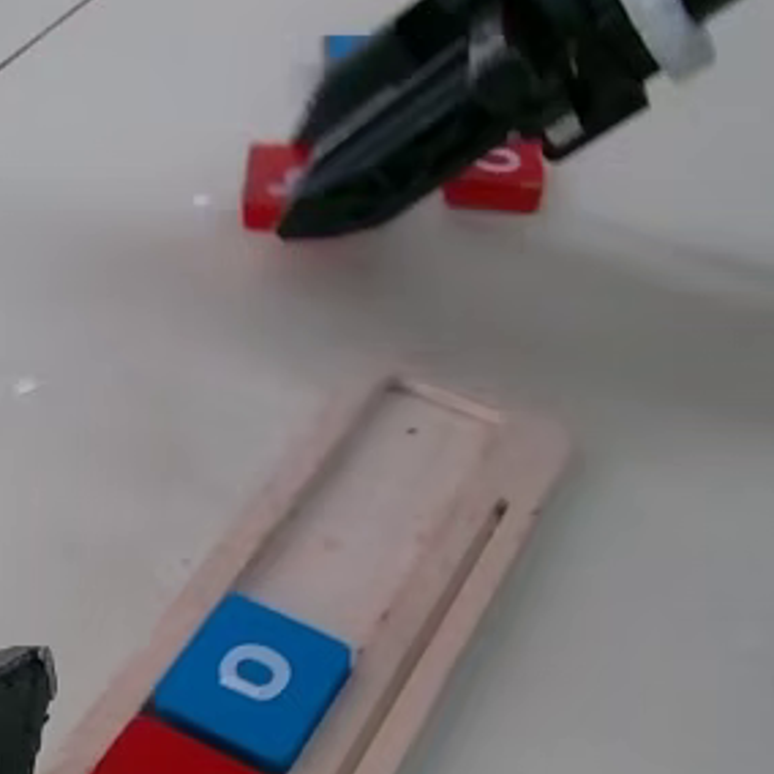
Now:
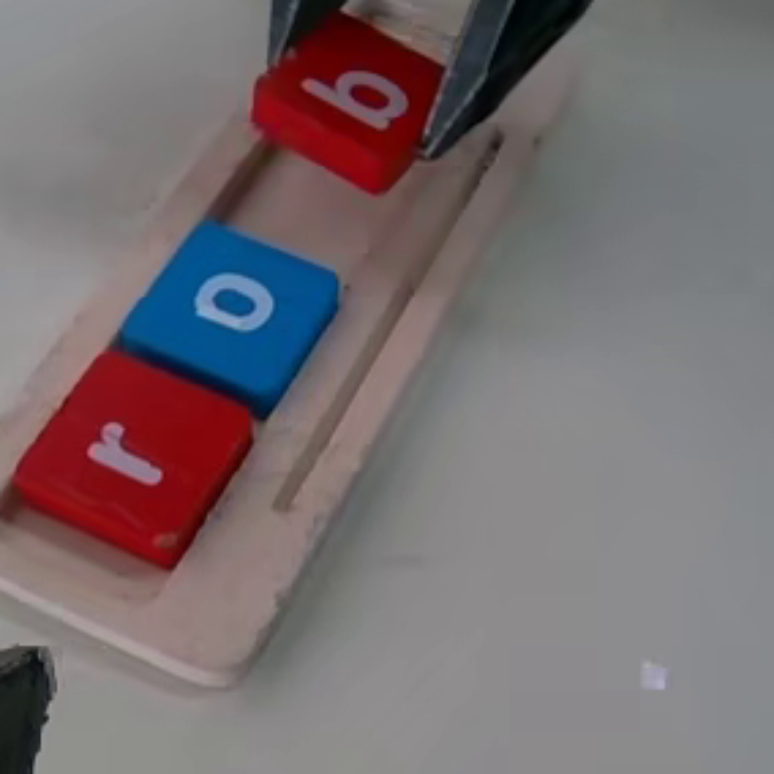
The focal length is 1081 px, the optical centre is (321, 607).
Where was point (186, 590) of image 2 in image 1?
out of view
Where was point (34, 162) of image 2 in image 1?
[87, 528]
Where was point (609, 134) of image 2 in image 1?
[602, 505]
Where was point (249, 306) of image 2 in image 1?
[268, 675]
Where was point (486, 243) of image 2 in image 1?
[487, 611]
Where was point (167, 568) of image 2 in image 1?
out of view
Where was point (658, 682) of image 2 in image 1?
out of view
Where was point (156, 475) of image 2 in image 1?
out of view
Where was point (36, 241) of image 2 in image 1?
[84, 603]
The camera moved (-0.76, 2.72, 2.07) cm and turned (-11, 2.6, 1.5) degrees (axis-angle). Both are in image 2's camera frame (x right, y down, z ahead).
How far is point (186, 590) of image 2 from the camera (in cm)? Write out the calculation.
In image 1: out of view, so can't triangulate
Depth by eye ~ 17.5 cm
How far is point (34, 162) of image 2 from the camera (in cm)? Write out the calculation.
In image 1: (87, 528)
Lens distortion: small
With the camera's turn undone = (87, 528) rotated by (11, -2.6, -1.5) degrees = (21, 319)
Parallax in y = 319 - 162 = 157 px
Pixels from centre = 319 - 607 = -288 px
Depth = (focal length * move down - pixels from centre * move ahead) / parallax = (1081 * 2.72 - (-288) * 2.07) / 157 = (2940.32 - (-596.16)) / 157 = 3536.48 / 157 = 22.5 cm
